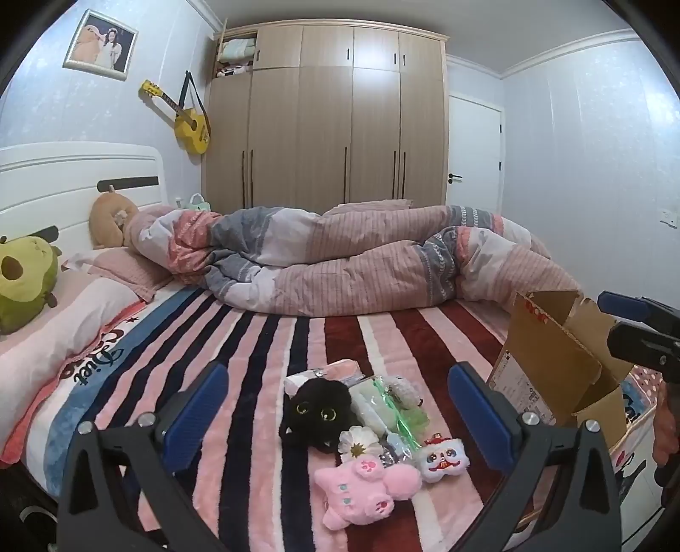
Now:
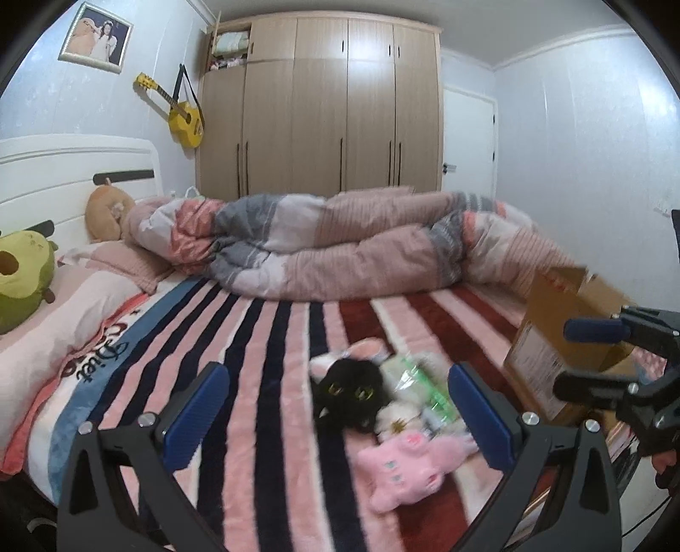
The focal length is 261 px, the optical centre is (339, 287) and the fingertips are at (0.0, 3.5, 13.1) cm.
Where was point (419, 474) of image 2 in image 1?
[369, 500]
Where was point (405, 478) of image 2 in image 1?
[355, 501]
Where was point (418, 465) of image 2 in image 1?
[369, 491]
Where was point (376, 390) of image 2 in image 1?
[340, 414]
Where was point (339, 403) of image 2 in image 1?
[305, 422]
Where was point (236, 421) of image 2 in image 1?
[213, 430]
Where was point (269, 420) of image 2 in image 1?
[242, 432]
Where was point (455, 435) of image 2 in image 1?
[416, 463]
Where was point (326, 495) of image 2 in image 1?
[282, 507]
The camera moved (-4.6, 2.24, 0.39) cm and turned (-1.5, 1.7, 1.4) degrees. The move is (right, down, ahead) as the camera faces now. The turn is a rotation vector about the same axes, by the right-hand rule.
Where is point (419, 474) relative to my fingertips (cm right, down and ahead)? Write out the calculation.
Same point in image 1: (369, 500)
Lens distortion: too large to triangulate
Estimated depth ≈ 18.4 cm
Right of the camera ≈ 7.3 cm
Down from the camera ≈ 17.1 cm
Offset = (right, down, depth) - fingertips = (7.3, 17.1, 18.4) - (0.0, 3.5, 13.1) = (7.3, 13.6, 5.3) cm
Between the fingers? no
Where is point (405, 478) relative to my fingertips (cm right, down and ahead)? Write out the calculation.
Same point in image 1: (355, 501)
Lens distortion: too large to triangulate
Estimated depth ≈ 18.6 cm
Right of the camera ≈ 6.1 cm
Down from the camera ≈ 17.5 cm
Offset = (right, down, depth) - fingertips = (6.1, 17.5, 18.6) - (0.0, 3.5, 13.1) = (6.1, 14.0, 5.5) cm
Between the fingers? no
